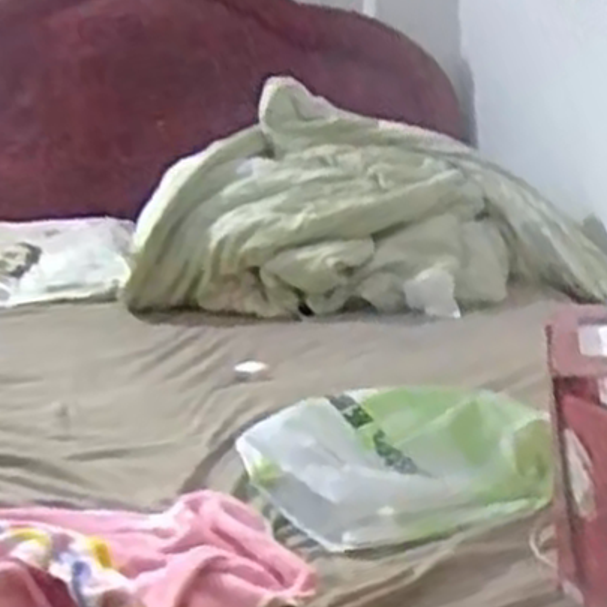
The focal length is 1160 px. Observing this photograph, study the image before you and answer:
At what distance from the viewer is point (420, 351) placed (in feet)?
5.29

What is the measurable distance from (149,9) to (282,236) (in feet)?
2.50

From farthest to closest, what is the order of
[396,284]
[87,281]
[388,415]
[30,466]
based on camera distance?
[87,281], [396,284], [30,466], [388,415]

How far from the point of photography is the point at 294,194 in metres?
1.98

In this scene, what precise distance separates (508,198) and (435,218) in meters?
0.18

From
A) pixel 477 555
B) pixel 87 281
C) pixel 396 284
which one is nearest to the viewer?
pixel 477 555

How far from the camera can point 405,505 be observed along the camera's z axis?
114.7 cm

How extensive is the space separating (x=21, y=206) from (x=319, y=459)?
5.364 ft

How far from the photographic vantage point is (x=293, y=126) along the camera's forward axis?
6.963ft

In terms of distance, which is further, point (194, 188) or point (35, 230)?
point (35, 230)

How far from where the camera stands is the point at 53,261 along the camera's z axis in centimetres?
222.5

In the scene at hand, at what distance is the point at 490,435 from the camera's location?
3.974ft

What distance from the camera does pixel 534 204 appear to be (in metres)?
1.95

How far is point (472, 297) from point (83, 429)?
0.69 m

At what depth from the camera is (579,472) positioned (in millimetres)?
942

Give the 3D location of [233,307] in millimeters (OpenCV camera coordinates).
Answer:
(-121, 8, 2014)

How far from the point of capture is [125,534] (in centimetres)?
115.1

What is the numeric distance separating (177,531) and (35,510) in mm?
183

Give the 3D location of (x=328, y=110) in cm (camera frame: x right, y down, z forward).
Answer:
(4.8, -36.3, 217.1)

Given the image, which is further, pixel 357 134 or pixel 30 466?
pixel 357 134

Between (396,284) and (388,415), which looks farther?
(396,284)

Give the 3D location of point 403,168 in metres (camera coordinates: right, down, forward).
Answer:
(0.177, -0.237, 2.028)

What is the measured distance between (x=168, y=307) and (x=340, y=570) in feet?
3.46
